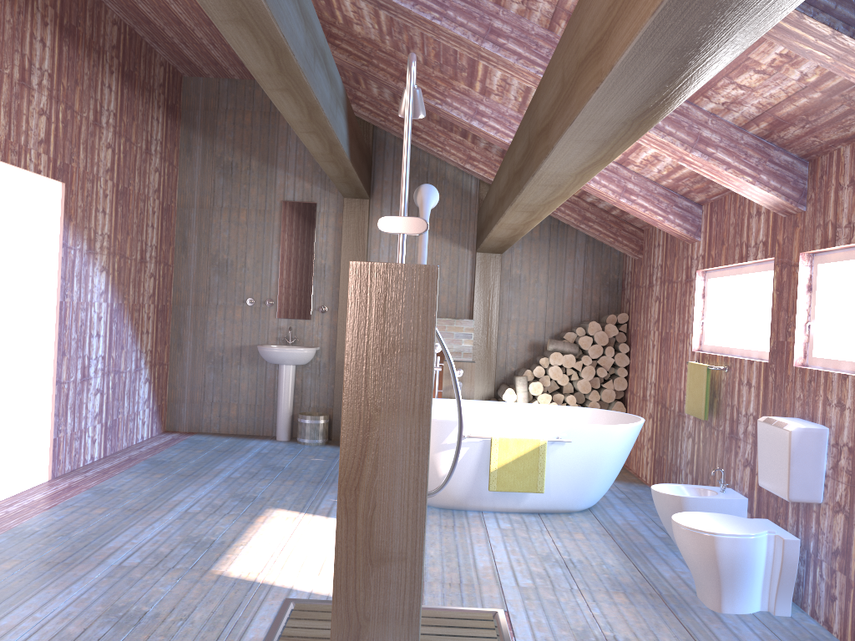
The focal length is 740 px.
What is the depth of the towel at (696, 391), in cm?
494.9
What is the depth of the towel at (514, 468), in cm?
484.2
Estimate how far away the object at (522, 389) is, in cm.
713.0
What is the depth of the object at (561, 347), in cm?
719.5
